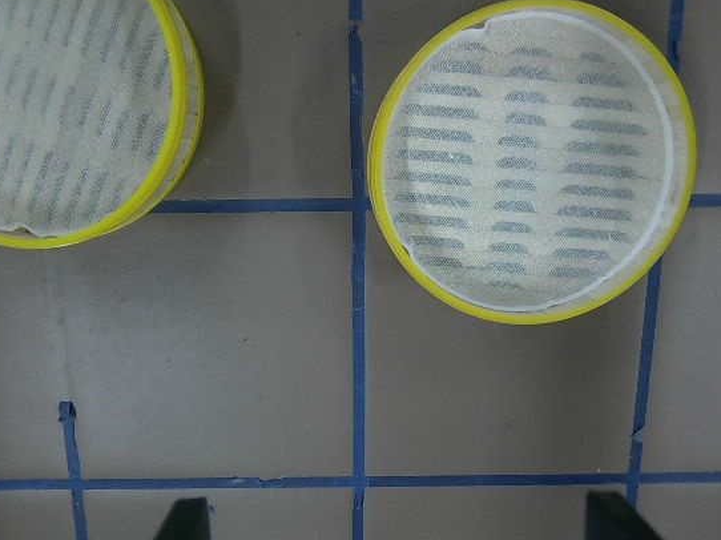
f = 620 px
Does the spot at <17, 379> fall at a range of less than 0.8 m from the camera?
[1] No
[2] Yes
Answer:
2
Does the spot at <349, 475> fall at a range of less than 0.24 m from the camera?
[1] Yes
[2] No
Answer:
2
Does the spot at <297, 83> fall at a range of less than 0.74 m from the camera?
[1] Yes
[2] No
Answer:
1
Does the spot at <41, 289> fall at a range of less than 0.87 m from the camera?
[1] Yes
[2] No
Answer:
1
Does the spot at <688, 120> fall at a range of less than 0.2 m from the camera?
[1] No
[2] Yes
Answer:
1
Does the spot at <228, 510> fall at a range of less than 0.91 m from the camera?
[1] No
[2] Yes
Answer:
2
